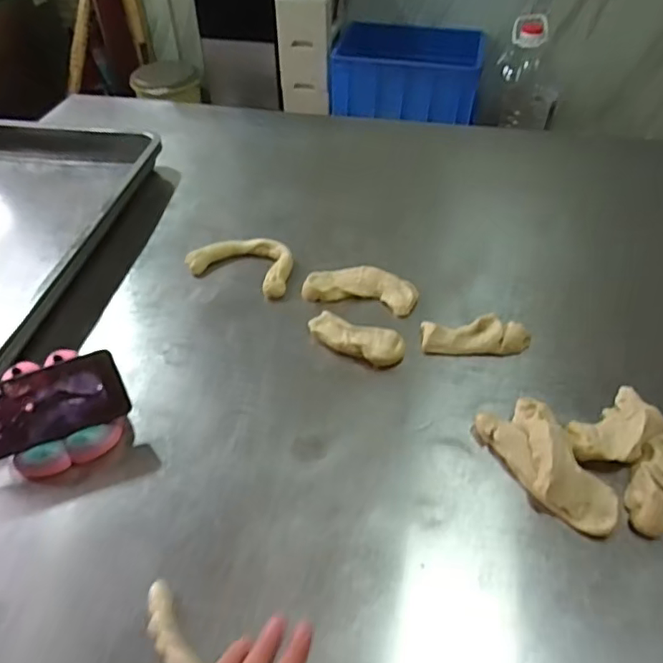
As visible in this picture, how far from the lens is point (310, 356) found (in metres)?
0.683

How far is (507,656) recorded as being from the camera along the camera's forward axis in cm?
45.6

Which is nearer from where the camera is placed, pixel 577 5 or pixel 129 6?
pixel 577 5

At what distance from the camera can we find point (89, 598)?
0.488 m

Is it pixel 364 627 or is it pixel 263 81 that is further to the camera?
pixel 263 81

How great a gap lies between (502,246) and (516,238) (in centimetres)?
3.4

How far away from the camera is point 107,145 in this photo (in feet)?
3.496

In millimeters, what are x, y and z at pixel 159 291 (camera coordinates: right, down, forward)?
(-235, -54, 769)

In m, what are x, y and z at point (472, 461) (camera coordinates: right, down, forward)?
(0.142, 0.131, 0.571)

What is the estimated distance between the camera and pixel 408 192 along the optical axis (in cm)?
89.5

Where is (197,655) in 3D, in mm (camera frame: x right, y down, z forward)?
(-107, 260, 453)

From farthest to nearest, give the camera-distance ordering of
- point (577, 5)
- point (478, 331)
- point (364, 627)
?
point (577, 5)
point (478, 331)
point (364, 627)

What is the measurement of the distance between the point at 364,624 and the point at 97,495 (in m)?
0.288

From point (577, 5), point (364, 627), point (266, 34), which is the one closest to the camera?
point (364, 627)

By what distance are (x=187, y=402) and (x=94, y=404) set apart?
0.319ft

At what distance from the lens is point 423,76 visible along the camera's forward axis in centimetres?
178.6

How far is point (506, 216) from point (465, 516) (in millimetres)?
523

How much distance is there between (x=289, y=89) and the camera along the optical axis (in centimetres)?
196.9

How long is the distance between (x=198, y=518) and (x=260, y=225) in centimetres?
47.0

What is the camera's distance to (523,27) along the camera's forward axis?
1.735 m

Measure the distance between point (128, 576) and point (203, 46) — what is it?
6.550 ft

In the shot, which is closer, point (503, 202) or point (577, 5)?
point (503, 202)

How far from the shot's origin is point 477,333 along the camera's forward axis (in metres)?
0.666
